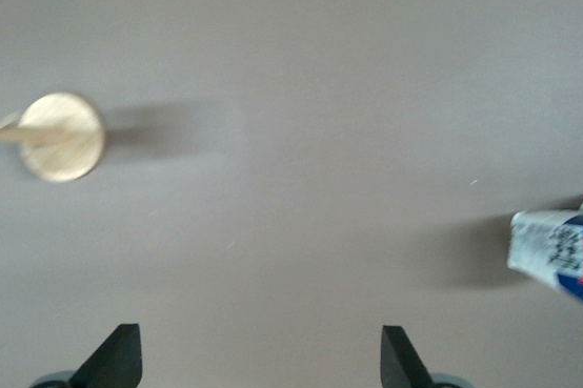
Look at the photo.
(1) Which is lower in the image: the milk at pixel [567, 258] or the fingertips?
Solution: the fingertips
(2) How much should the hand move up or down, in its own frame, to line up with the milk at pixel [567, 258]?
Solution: down by 2.6 cm
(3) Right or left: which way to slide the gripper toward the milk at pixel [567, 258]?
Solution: right
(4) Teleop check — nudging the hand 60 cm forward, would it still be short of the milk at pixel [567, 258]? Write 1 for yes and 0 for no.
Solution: 0
